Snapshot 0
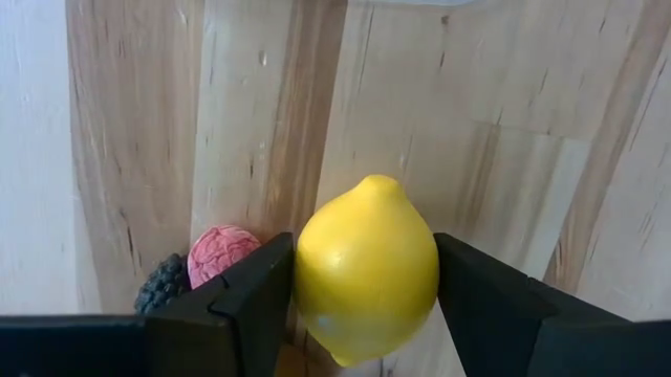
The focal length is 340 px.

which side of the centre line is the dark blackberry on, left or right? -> left
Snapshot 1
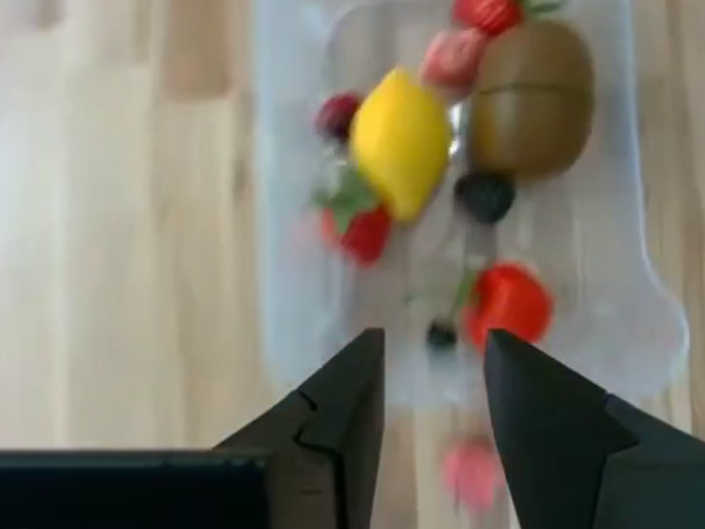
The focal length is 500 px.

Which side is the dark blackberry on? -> right
